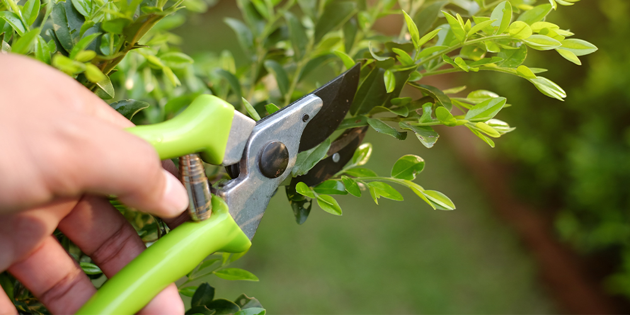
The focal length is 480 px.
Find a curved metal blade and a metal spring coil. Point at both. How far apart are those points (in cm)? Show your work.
Curved metal blade: pixel (331, 108), depth ≈ 22.3 cm
Metal spring coil: pixel (196, 187), depth ≈ 19.6 cm
Offset across the image ≈ 6.6 cm
Depth offset = 22.3 - 19.6 = 2.7 cm
Straight-line distance = sqrt(offset across the image^2 + depth offset^2) = sqrt(6.6^2 + 2.7^2) = 7.1 cm
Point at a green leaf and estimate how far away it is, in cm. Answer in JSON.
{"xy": [370, 92], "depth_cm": 22.6}
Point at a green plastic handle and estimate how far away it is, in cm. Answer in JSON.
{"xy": [193, 131], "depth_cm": 18.7}
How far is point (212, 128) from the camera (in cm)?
19.2
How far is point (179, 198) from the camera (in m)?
0.186
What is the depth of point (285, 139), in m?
0.216
